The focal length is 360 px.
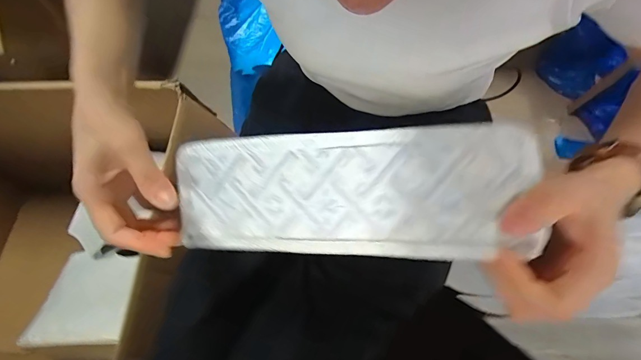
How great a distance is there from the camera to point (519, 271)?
21.7 centimetres

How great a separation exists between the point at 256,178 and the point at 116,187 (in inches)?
4.37

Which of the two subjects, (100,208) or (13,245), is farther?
(13,245)

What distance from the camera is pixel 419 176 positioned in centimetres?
25.1

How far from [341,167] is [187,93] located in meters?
0.571

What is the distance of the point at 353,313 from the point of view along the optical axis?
1.606ft

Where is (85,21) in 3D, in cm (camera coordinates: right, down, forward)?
(-22.9, -15.4, 34.5)

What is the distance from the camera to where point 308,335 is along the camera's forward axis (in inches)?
18.83

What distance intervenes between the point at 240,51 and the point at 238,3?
19.4 centimetres

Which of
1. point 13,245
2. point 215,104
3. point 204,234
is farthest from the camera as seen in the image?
point 215,104

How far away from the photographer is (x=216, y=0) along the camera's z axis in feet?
5.134

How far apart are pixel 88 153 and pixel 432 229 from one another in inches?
10.51

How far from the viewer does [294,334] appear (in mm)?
475

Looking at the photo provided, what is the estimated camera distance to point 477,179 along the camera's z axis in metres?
0.239

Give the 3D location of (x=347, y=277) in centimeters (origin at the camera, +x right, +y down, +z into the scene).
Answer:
(3.8, 13.8, 50.4)

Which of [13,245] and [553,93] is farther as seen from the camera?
[553,93]

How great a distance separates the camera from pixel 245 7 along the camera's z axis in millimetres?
1087

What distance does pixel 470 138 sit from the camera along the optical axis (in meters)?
0.243

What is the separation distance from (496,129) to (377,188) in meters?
0.089

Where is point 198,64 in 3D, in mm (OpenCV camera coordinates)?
(-495, -468, 1442)

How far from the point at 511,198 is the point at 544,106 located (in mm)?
1226

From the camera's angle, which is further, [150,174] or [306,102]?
[306,102]

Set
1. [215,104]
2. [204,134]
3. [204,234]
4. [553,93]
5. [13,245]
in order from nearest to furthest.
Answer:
1. [204,234]
2. [204,134]
3. [13,245]
4. [553,93]
5. [215,104]
